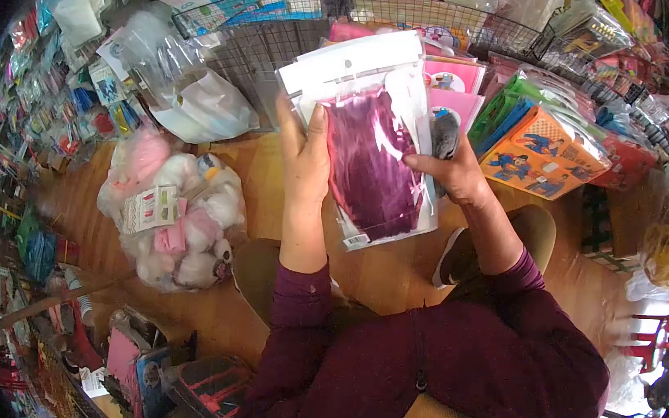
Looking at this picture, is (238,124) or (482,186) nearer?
(482,186)

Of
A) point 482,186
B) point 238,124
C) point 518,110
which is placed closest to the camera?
point 482,186

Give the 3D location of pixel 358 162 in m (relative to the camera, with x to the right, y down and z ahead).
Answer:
(0.026, -0.052, 0.276)

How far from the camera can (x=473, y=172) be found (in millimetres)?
256

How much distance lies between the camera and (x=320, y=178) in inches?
10.48

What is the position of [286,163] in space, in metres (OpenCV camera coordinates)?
(-0.052, -0.048, 0.262)

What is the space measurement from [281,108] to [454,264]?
62.4cm

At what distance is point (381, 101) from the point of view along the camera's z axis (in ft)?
0.794

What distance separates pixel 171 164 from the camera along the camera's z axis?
2.526ft

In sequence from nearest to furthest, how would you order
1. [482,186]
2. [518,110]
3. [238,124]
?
[482,186]
[518,110]
[238,124]

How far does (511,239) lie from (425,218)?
0.131m

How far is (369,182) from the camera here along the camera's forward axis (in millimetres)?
290

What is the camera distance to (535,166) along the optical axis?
1.540 feet

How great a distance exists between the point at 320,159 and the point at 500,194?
0.897 m

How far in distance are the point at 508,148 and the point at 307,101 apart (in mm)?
465

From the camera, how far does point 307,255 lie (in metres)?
0.305

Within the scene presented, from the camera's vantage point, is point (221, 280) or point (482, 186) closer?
point (482, 186)

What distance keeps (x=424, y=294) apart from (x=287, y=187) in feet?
2.201

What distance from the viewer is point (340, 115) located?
25.0 cm

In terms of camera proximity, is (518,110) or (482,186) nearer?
(482,186)

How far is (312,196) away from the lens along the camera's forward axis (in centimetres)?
27.7

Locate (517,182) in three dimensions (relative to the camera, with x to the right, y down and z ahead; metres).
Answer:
(0.486, -0.075, 0.538)

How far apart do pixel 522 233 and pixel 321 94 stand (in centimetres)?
48.8
